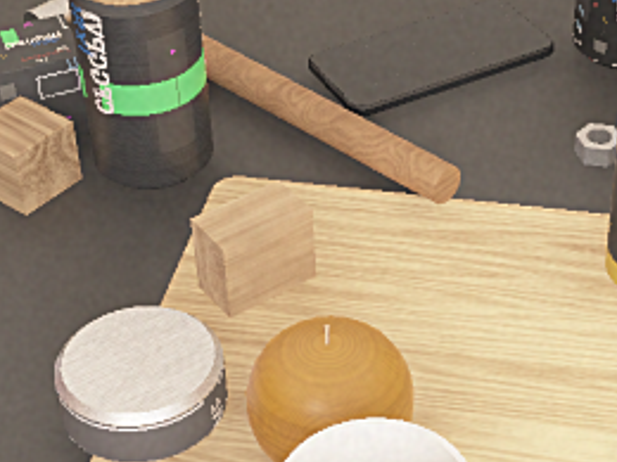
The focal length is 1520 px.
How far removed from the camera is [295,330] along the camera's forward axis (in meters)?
0.728

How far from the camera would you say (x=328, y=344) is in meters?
0.714

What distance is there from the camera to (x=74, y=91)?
961 mm

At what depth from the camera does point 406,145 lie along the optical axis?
0.916m

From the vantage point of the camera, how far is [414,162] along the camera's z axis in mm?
906

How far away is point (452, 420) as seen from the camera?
77.5 cm

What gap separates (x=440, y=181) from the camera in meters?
0.896
